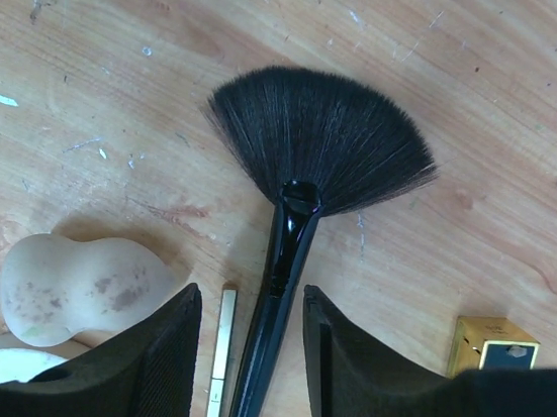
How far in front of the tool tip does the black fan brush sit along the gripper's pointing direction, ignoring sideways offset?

The black fan brush is 43 mm ahead.

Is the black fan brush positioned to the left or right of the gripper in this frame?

Right for the black fan brush.

